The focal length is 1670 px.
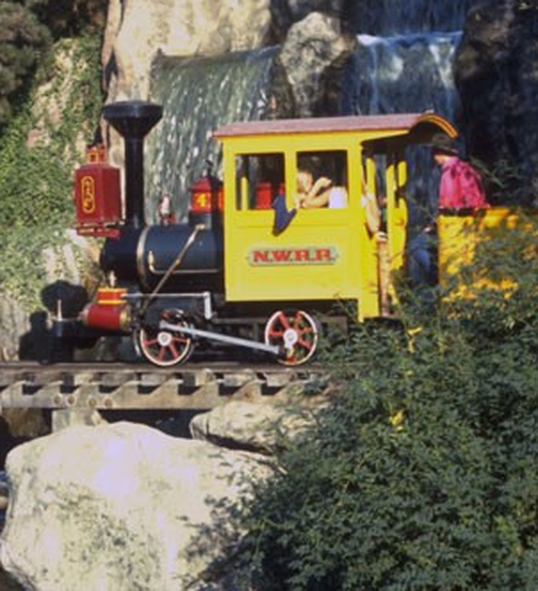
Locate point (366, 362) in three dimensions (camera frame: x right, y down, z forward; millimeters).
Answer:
(560, 384, 9687)

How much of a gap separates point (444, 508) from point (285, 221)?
5.65m

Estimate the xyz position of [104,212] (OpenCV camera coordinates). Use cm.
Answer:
(-153, -77, 1547)

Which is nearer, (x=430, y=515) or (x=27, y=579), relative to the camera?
(x=430, y=515)

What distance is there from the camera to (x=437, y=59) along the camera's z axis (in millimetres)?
19765

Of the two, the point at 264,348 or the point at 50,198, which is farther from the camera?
the point at 50,198

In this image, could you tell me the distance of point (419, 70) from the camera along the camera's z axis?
19817 mm

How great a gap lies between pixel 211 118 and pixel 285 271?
7.92 m

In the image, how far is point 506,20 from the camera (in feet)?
58.3

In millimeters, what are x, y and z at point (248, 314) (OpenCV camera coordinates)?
(-179, 162, 14626)

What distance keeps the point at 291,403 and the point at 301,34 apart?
11.3 metres

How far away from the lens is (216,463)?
10.8m

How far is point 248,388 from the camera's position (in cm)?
1335

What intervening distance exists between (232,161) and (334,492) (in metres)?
5.44

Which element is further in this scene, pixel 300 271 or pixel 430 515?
pixel 300 271

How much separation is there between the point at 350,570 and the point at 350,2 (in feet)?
57.6

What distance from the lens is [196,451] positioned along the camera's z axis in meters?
10.9

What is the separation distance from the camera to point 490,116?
58.6 feet

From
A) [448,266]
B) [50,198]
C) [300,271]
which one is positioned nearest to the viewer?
[448,266]

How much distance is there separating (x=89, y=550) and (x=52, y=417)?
4241mm

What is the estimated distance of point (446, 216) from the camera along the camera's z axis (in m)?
11.6

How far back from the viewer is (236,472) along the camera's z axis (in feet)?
34.8

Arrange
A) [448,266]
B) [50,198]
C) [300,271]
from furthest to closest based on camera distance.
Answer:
1. [50,198]
2. [300,271]
3. [448,266]
